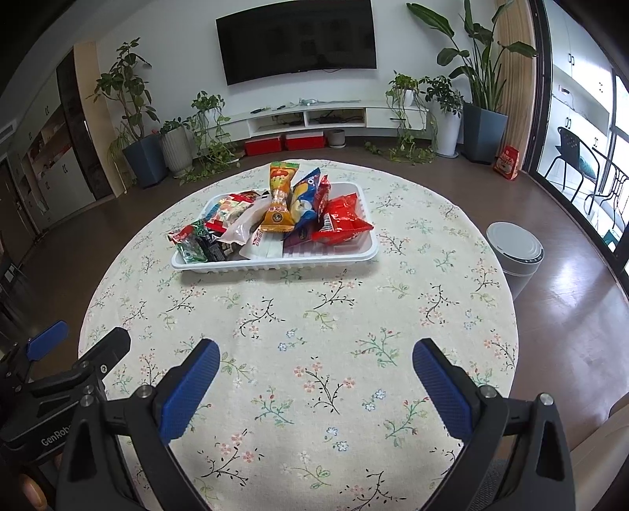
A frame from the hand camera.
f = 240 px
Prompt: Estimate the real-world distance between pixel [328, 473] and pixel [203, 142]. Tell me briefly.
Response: I'd say 2.31 m.

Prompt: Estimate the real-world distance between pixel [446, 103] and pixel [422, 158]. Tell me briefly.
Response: I'd say 0.61 m.

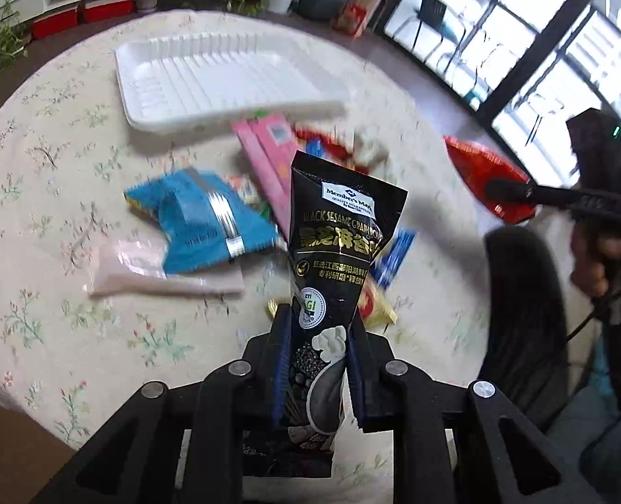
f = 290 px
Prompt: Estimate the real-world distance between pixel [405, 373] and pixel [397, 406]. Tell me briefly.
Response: I'd say 0.01 m.

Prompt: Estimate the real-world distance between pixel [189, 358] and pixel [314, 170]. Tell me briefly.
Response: I'd say 0.14 m.

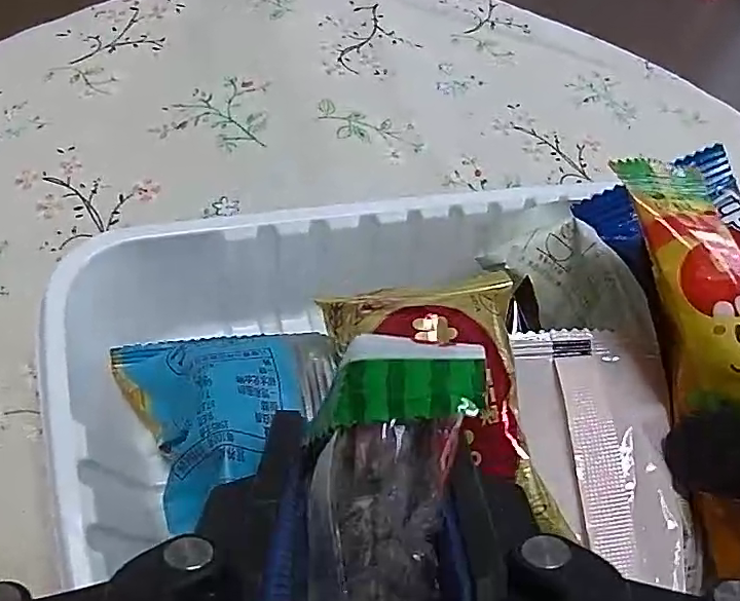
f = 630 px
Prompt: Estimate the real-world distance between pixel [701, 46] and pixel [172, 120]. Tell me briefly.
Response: I'd say 1.82 m.

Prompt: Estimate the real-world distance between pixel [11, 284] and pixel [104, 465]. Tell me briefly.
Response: I'd say 0.08 m.

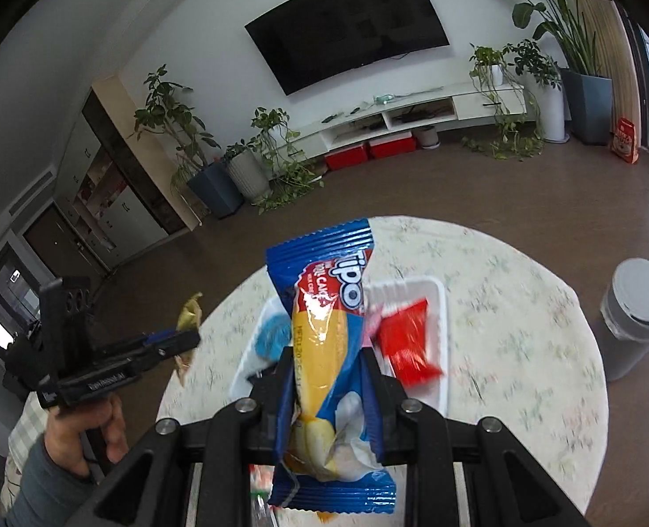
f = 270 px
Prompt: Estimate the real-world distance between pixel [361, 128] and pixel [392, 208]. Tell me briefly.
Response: I'd say 0.99 m.

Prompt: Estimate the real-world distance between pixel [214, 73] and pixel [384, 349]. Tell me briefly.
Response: I'd say 2.50 m.

